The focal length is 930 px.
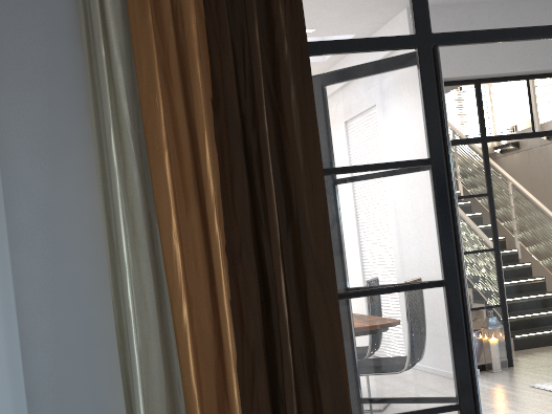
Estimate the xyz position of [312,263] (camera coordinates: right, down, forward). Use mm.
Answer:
(133, 207, 3384)

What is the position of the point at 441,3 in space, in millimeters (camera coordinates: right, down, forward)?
(701, -860, 3989)

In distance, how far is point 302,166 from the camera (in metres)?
3.42

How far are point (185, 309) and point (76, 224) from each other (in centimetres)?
51

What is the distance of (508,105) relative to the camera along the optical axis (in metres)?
8.81

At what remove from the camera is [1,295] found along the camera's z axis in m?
2.71

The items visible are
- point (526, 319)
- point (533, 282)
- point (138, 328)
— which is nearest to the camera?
point (138, 328)

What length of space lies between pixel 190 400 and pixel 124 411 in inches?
10.8

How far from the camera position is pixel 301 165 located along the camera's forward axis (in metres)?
3.41

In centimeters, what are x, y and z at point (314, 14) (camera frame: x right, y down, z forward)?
(16, -79, 386)

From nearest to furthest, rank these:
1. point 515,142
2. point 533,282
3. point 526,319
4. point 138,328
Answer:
point 138,328
point 526,319
point 533,282
point 515,142

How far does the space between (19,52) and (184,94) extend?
61 cm

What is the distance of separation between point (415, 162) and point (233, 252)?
957mm

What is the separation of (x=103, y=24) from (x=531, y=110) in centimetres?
624

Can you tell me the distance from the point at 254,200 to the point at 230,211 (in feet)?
0.32

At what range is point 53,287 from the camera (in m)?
3.34

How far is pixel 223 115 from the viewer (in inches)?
135

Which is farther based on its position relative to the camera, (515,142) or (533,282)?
(515,142)

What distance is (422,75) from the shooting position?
155 inches

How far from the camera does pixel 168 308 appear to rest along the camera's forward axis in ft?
11.1

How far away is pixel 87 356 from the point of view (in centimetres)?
335

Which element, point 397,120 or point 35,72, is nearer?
point 35,72
